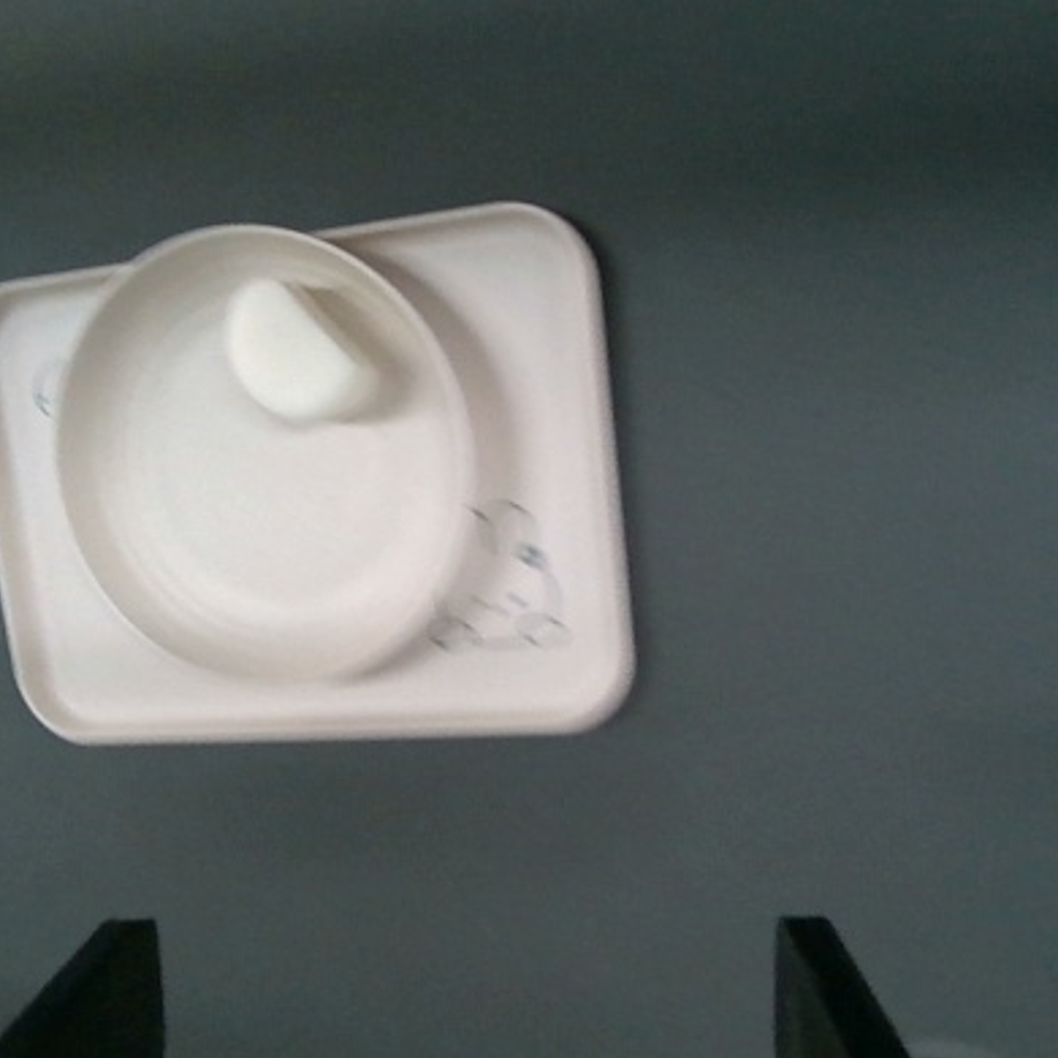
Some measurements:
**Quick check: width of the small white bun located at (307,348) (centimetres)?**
4.3 cm

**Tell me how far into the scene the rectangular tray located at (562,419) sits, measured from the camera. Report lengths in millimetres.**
435 mm

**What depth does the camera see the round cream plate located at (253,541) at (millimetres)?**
478 mm

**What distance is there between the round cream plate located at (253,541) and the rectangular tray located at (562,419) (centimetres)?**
15.3 cm

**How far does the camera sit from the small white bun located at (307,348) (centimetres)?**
44.0 cm

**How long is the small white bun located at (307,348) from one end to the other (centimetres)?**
6.8 cm

